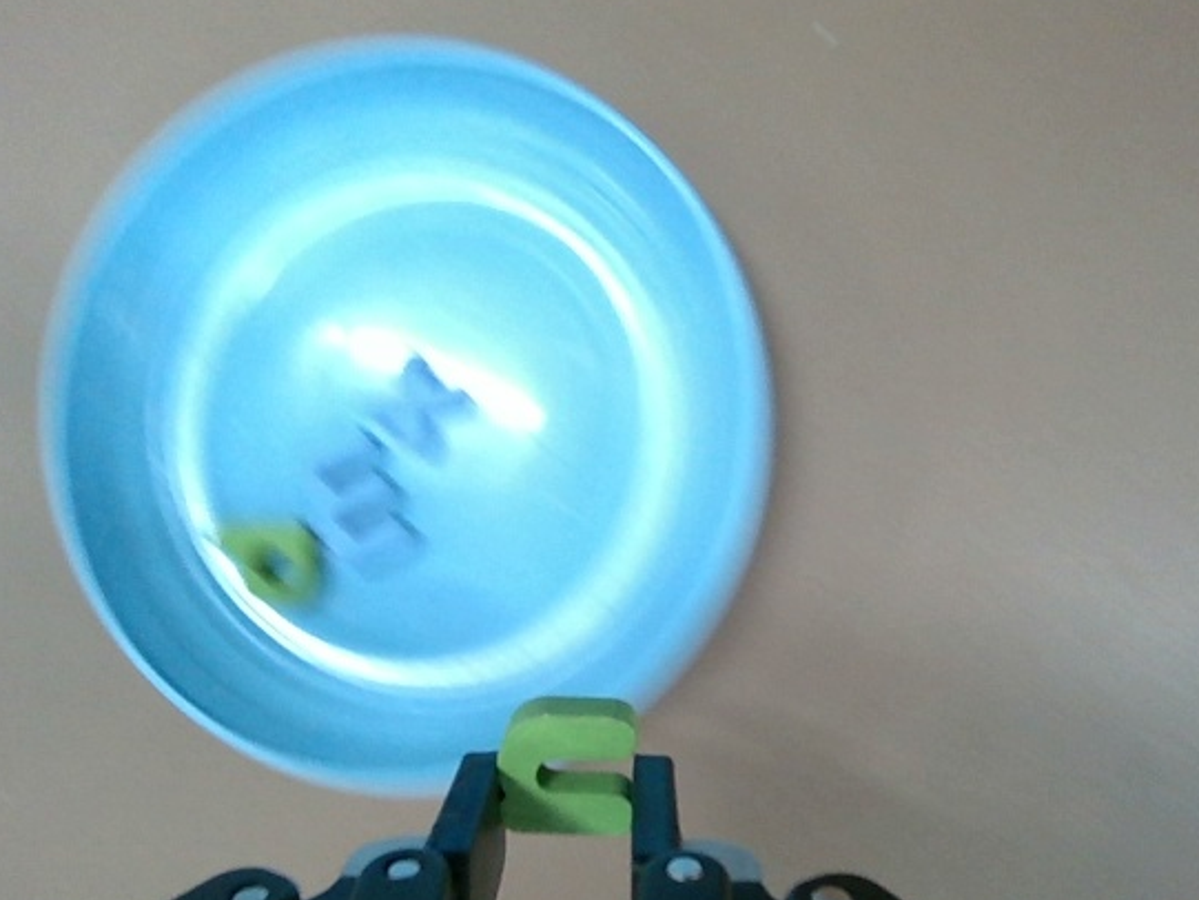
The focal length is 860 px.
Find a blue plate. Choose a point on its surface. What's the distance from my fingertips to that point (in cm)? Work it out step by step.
Where the fingertips would meet: at (564, 837), depth ≈ 16.4 cm
Blue plate: at (406, 375), depth ≈ 24.9 cm
Forward = object depth − fingertip depth = 24.9 − 16.4 = 8.5 cm
Right of the fingertips ≈ -5.1 cm
Down from the fingertips ≈ -10.2 cm
Distance = √(forward² + right² + down²) = √(8.5² + (-5.1)² + (-10.2)²) = 14.2 cm
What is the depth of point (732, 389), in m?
0.225
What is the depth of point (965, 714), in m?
0.237
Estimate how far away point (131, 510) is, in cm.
24.8
